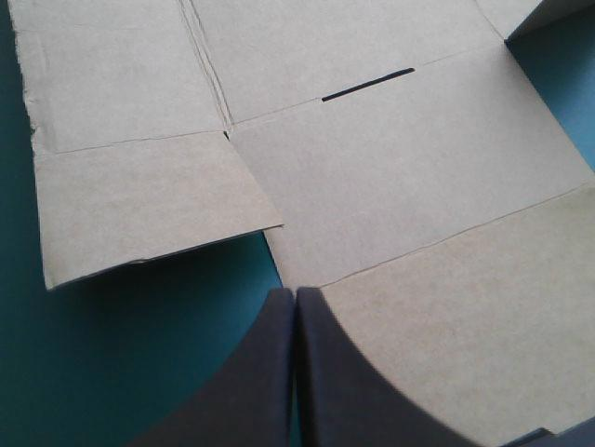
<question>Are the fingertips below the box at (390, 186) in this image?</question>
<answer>yes</answer>
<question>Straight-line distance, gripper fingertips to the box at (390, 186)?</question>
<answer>approximately 13.2 centimeters</answer>
